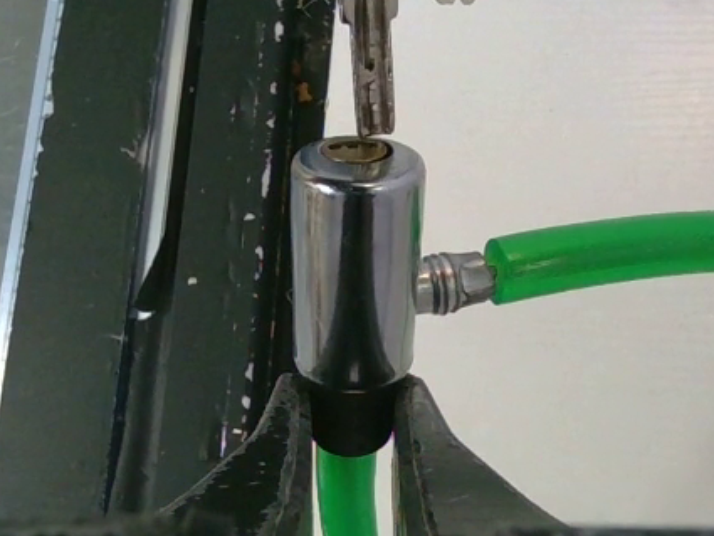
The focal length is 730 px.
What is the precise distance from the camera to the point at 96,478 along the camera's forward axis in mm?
309

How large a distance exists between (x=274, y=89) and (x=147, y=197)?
0.258ft

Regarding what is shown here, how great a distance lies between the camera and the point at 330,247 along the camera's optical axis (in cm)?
11.1

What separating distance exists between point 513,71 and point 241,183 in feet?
0.438

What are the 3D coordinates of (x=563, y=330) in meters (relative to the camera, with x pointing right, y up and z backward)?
(0.085, -0.026, -0.295)

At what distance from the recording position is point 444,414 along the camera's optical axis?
0.296m

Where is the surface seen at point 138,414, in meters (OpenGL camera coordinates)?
(-0.096, -0.065, -0.315)

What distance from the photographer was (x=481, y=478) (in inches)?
3.60

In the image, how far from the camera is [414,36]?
0.345m

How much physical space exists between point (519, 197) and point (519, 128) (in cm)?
3.2

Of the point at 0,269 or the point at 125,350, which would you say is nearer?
the point at 125,350

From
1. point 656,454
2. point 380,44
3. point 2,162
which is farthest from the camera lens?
point 2,162

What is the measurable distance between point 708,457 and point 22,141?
0.342 m

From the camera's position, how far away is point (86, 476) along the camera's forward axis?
310 millimetres

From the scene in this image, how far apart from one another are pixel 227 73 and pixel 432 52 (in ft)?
0.323

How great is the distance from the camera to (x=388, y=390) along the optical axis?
4.93 inches

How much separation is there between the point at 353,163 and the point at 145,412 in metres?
0.238

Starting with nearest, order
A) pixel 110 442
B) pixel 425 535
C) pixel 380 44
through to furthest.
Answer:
pixel 425 535
pixel 380 44
pixel 110 442

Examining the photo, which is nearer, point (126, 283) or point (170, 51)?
point (126, 283)

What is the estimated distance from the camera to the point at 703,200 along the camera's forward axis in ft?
0.980

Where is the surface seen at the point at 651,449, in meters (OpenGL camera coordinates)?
(0.115, -0.071, -0.277)

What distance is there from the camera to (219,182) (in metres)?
0.339
